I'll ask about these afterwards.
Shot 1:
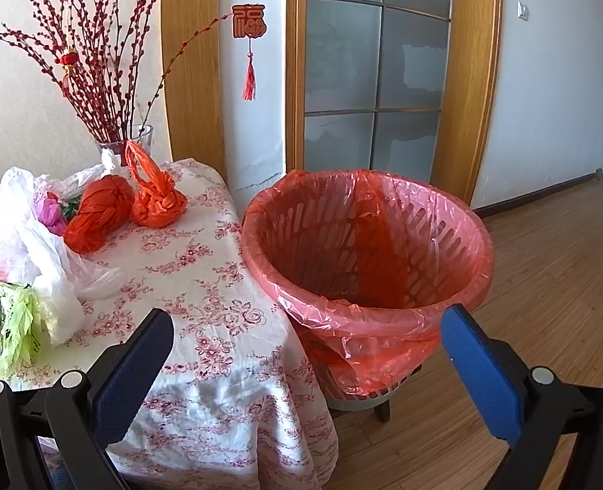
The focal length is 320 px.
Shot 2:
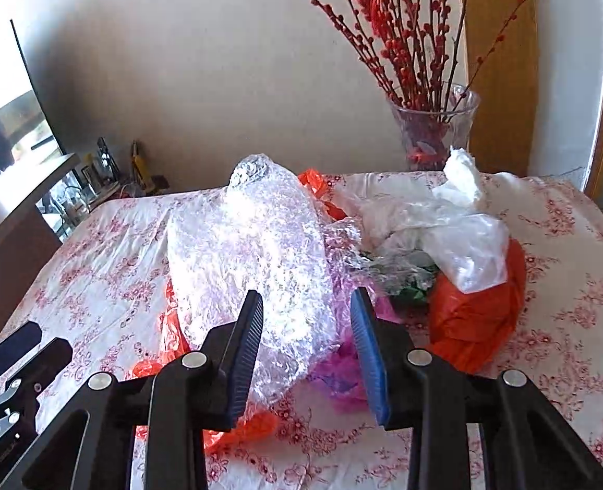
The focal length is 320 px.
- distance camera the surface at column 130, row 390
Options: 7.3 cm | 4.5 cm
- 7.3 cm
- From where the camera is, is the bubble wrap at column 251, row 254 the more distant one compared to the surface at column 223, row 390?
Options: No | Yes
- Yes
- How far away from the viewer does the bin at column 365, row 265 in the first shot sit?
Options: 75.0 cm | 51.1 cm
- 51.1 cm
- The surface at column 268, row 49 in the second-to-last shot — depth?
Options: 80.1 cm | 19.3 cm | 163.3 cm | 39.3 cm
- 80.1 cm
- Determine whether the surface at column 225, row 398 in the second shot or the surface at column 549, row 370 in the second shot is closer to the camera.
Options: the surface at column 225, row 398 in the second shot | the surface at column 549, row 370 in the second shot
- the surface at column 225, row 398 in the second shot
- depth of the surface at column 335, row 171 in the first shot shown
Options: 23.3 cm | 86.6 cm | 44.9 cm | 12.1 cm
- 44.9 cm
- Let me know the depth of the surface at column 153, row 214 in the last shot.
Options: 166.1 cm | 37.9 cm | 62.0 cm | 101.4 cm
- 37.9 cm
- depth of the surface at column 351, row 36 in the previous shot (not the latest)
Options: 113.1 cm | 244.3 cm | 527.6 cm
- 113.1 cm
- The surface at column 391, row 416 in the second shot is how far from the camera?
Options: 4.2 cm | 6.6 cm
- 6.6 cm
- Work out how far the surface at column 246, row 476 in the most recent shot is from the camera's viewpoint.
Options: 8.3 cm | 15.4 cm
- 15.4 cm
